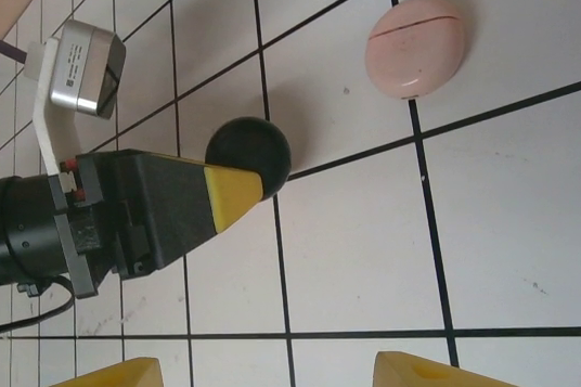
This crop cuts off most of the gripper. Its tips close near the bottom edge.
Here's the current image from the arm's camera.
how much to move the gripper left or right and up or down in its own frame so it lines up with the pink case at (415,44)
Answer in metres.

right by 0.075 metres and up by 0.056 metres

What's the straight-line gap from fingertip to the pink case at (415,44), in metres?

roughly 0.181 metres

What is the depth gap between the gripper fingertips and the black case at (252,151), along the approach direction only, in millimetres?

roughly 160 millimetres

